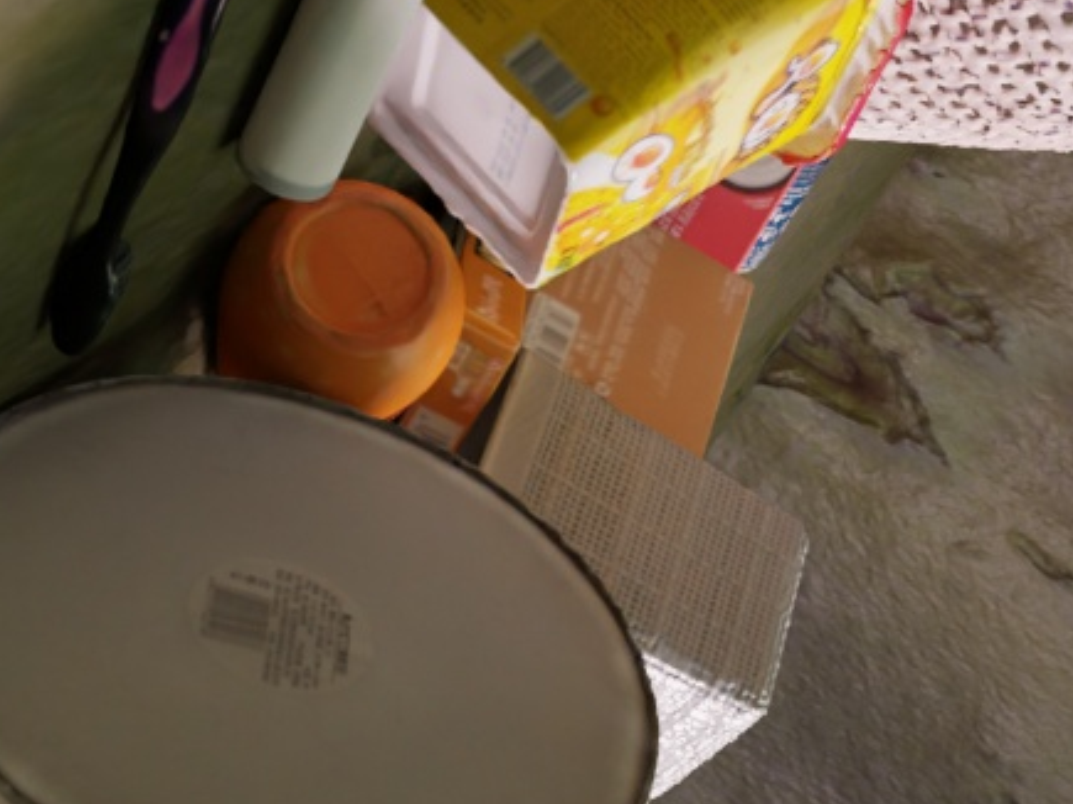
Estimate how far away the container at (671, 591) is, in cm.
71.4
